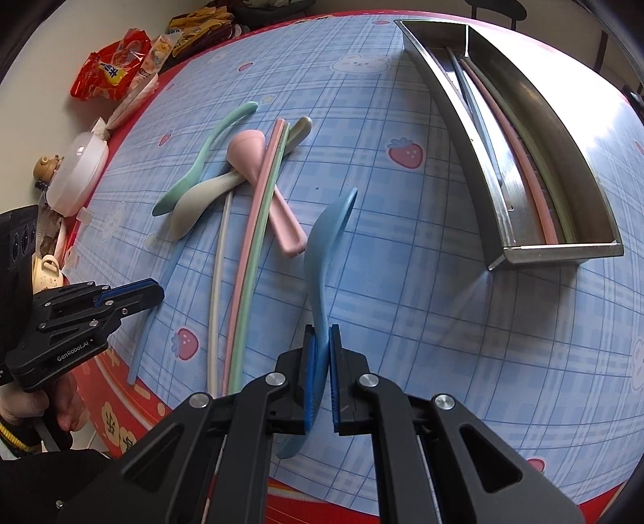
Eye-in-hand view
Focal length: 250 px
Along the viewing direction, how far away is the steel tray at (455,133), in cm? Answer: ~12.9 centimetres
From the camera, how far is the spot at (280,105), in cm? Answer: ~21.0 centimetres
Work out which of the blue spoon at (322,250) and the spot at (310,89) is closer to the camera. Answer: The blue spoon at (322,250)
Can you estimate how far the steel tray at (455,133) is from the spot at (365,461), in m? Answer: ~0.209 metres
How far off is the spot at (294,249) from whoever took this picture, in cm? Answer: ~13.7 centimetres
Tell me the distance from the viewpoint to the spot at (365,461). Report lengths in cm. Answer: ~10.6 centimetres
